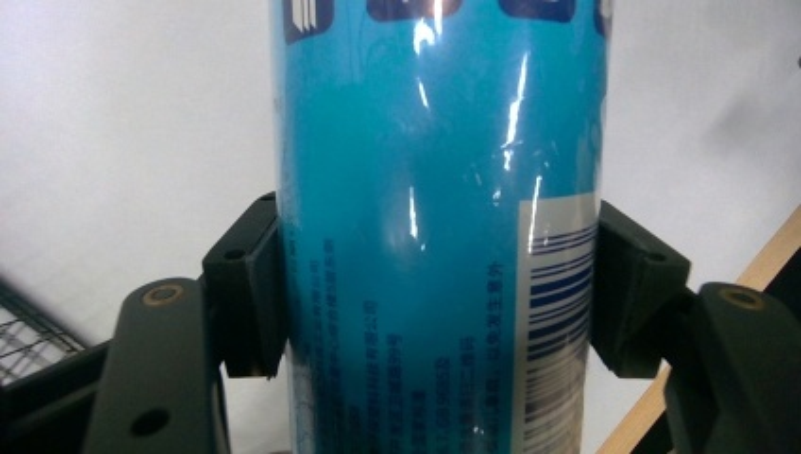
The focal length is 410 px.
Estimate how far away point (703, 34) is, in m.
0.199
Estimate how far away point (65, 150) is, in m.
0.179
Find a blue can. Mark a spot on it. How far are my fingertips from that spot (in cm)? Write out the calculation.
Where the fingertips would meet: pixel (418, 209), depth ≈ 10.8 cm
Blue can: pixel (441, 91), depth ≈ 5.9 cm
Forward = object depth - fingertip depth = 5.9 - 10.8 = -4.9 cm
Right of the fingertips ≈ 0.1 cm
Down from the fingertips ≈ -1.5 cm
Total distance = √(forward² + right² + down²) = √((-4.9)² + 0.1² + (-1.5)²) = 5.1 cm
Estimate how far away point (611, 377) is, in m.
0.209
